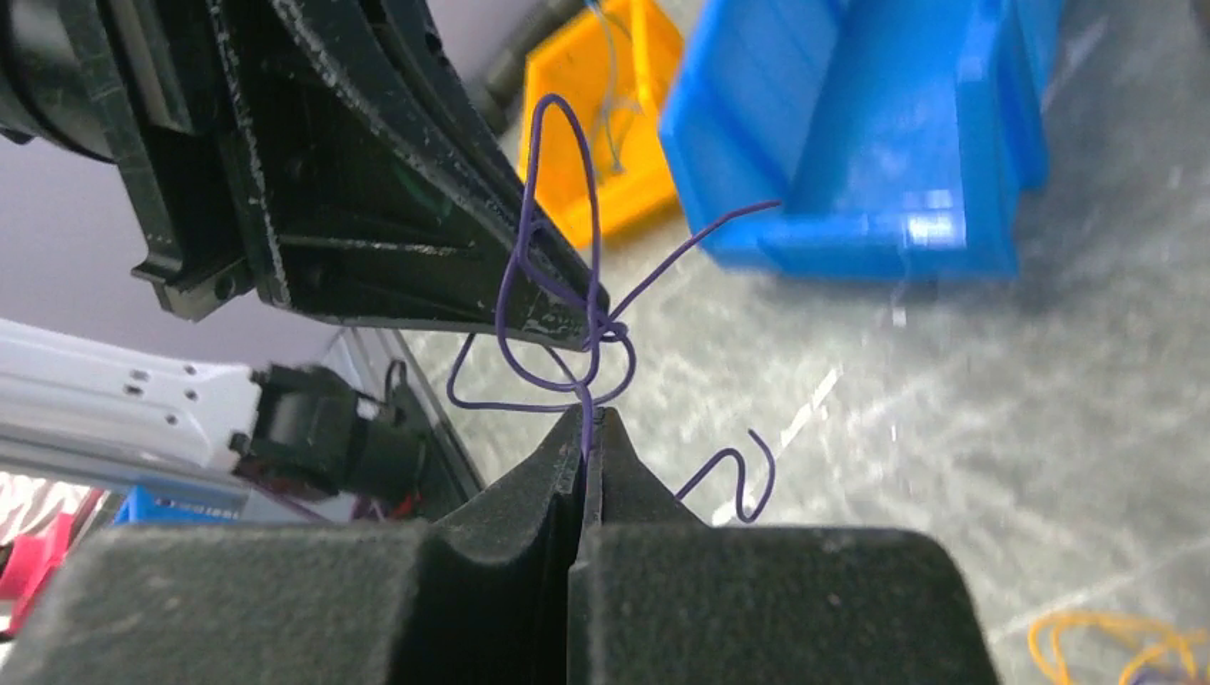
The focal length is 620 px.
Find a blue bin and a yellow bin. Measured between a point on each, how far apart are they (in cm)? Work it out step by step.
Blue bin: at (855, 106), depth ≈ 38.1 cm
Yellow bin: at (568, 70), depth ≈ 52.3 cm
Offset in the image plane ≈ 20.6 cm
Depth offset = 52.3 - 38.1 = 14.2 cm
Straight-line distance = sqrt(offset in the image plane^2 + depth offset^2) = sqrt(20.6^2 + 14.2^2) = 25.0 cm
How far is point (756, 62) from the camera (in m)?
0.35
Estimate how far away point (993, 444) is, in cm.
26.5
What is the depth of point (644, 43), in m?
0.42
